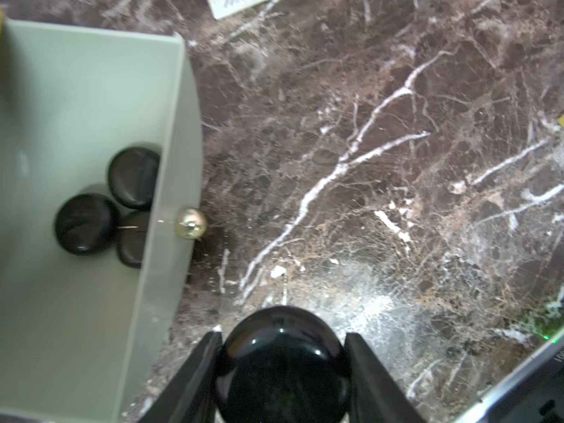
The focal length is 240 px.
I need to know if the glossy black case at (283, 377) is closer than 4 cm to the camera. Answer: no
